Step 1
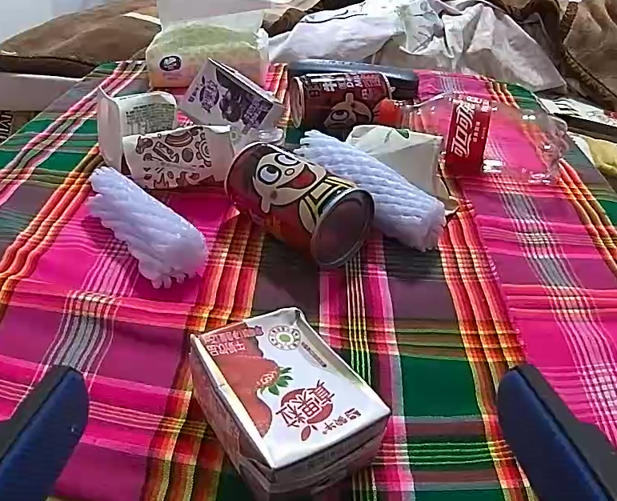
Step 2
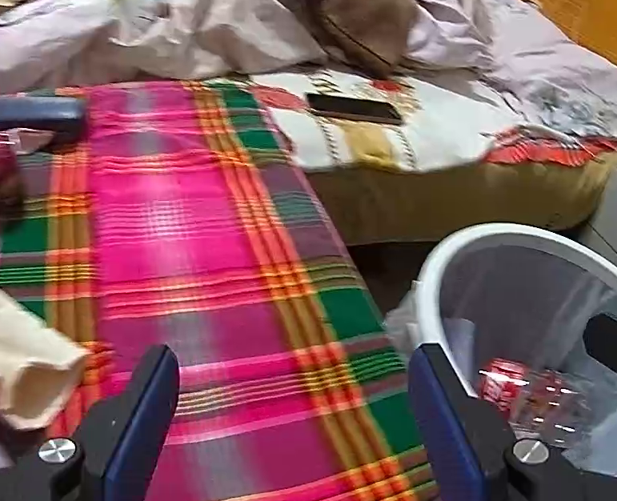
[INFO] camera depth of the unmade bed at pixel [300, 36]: 84 cm.
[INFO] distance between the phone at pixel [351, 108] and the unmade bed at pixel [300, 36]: 20 cm.
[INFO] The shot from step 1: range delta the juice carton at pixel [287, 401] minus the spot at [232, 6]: -33 cm.
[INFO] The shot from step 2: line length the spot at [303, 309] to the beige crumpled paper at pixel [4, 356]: 17 cm.
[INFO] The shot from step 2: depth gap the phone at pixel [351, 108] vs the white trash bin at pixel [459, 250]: 42 cm.
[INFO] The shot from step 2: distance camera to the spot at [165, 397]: 10 cm.
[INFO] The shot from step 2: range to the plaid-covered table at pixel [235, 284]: 29 cm.
